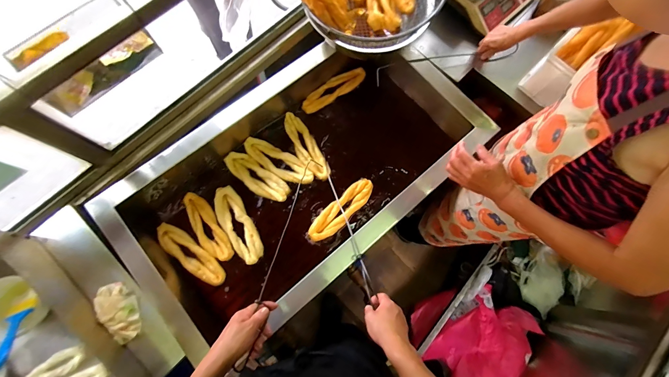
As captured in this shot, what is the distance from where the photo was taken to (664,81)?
1.222ft

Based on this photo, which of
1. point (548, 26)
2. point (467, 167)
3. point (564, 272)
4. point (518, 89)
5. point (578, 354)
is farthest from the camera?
point (564, 272)

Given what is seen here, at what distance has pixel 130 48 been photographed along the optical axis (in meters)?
0.741

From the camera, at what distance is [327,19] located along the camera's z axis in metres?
0.783

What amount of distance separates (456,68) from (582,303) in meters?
1.051

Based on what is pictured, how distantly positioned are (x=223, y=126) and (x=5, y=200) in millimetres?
573

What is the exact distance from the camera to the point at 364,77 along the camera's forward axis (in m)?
1.038

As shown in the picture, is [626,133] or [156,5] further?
[156,5]

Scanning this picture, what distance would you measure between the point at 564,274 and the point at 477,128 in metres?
0.829

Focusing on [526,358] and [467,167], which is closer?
[467,167]

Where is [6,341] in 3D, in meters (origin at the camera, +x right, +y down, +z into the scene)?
(-0.693, 0.324, 0.621)

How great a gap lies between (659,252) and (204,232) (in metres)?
0.995

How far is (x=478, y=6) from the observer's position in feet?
2.968

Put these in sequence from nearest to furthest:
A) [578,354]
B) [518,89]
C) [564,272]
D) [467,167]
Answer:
[467,167] → [518,89] → [578,354] → [564,272]

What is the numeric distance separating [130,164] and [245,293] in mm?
566

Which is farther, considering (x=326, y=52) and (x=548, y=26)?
(x=326, y=52)

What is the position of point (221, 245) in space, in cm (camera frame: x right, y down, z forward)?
(-33.8, 17.0, 87.9)

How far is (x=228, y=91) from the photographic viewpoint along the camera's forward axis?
3.388ft

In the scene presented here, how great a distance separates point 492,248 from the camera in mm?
1307

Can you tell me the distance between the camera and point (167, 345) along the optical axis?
0.697 m

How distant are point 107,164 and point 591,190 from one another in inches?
48.04

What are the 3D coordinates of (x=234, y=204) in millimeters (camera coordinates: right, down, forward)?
(-311, 50, 915)

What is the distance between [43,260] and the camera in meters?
0.778
